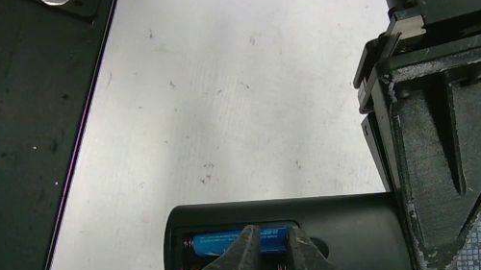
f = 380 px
Determine whether the blue battery near 208,244 is positioned to the right of the gripper in the frame. Answer yes or no. Answer: No.
